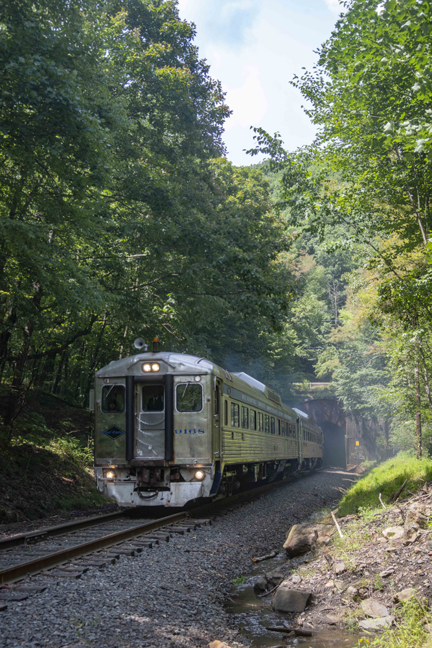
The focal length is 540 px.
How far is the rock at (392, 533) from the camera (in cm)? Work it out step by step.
Edges: (382, 533), (403, 530)
Physical size ~ 31.1 cm
Size in pixels = sqrt((403 - 382)**2 + (533 - 530)**2) = 21 px
Depth = focal length * physical size / size in pixels = 540 * 31.1 / 21 = 799.7 cm
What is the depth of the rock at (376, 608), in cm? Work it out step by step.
Edges: (361, 601), (387, 615)
Physical size ~ 31.0 cm
Size in pixels = sqrt((387 - 361)**2 + (615 - 601)**2) = 30 px
Depth = focal length * physical size / size in pixels = 540 * 31.0 / 30 = 558.0 cm
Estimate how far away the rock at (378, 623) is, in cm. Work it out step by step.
Edges: (358, 625), (394, 620)
Physical size ~ 35.5 cm
Size in pixels = sqrt((394 - 358)**2 + (625 - 620)**2) = 36 px
Depth = focal length * physical size / size in pixels = 540 * 35.5 / 36 = 532.5 cm
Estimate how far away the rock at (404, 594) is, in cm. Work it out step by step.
Edges: (393, 601), (415, 589)
Physical size ~ 24.6 cm
Size in pixels = sqrt((415 - 393)**2 + (601 - 589)**2) = 25 px
Depth = focal length * physical size / size in pixels = 540 * 24.6 / 25 = 531.4 cm
